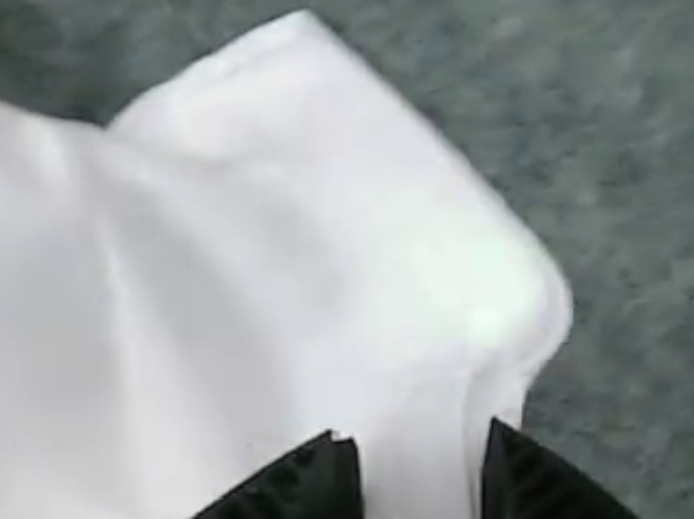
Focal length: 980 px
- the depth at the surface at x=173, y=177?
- 0.130 metres.
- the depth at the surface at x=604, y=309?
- 0.160 metres.
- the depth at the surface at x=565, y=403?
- 0.163 metres.
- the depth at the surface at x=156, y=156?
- 0.130 metres.
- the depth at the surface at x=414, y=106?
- 0.143 metres.
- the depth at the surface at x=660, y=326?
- 0.163 metres.
